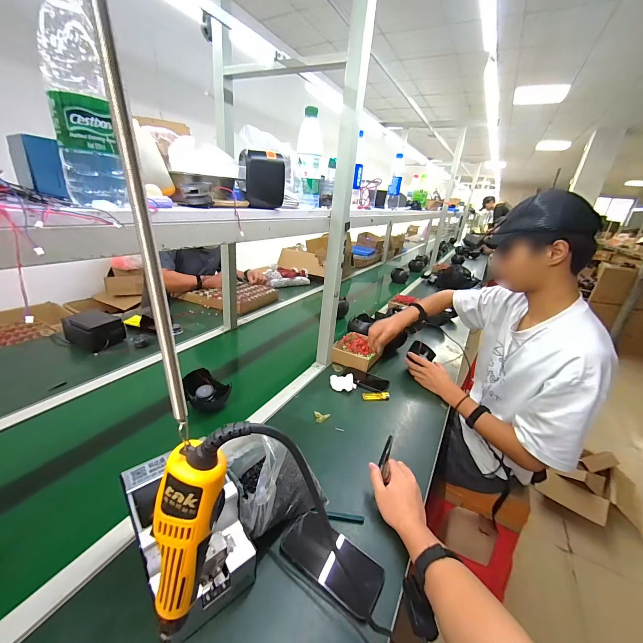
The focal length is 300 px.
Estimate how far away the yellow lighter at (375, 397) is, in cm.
87.5
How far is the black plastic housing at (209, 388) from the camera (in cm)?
77.1
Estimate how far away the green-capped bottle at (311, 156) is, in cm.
73.1
